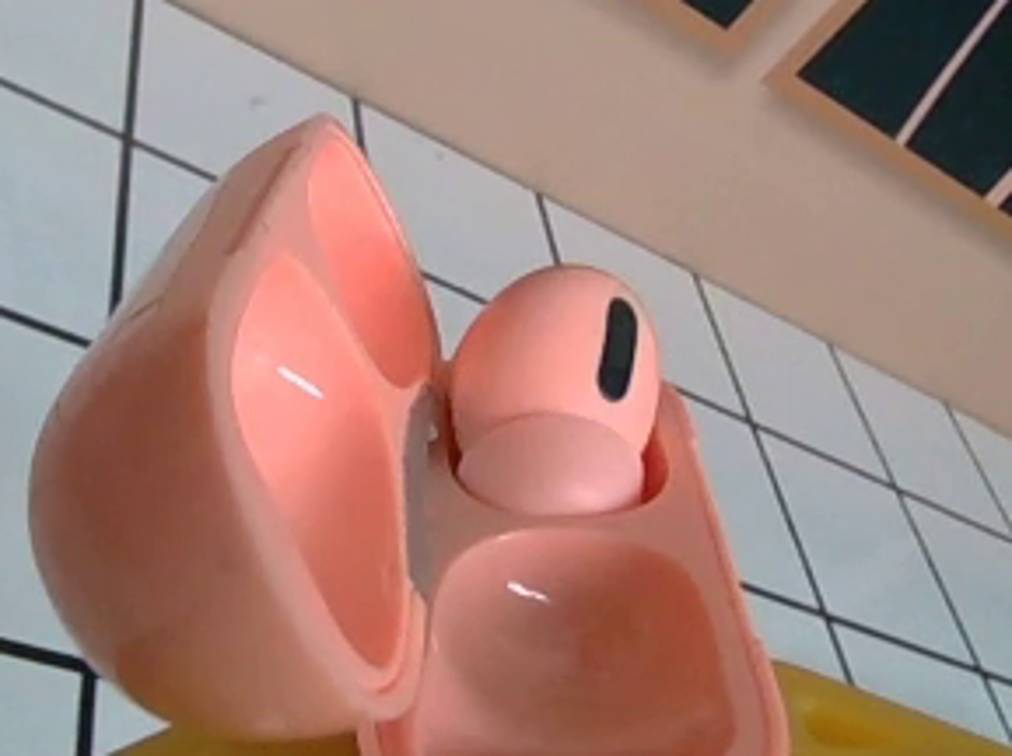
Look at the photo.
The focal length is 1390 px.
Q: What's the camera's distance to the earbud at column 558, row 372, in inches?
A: 3 in
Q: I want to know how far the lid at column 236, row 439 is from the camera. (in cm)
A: 6 cm
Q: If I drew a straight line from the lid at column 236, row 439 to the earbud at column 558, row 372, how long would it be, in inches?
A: 1 in
